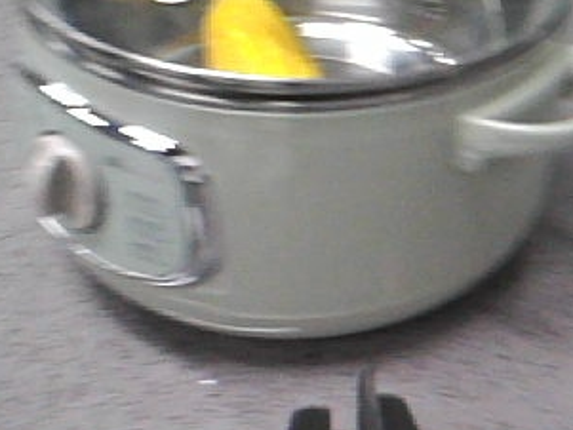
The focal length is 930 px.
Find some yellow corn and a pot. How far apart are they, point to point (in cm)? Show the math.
Yellow corn: pixel (254, 31), depth ~ 44.3 cm
Pot: pixel (303, 195), depth ~ 33.8 cm
Offset across the image ~ 8.5 cm
Depth offset = 44.3 - 33.8 = 10.5 cm
Straight-line distance = sqrt(offset across the image**2 + depth offset**2) = sqrt(8.5**2 + 10.5**2) = 13.5 cm
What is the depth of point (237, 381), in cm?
40.0
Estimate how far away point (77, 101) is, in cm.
34.6
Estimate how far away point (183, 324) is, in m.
0.424
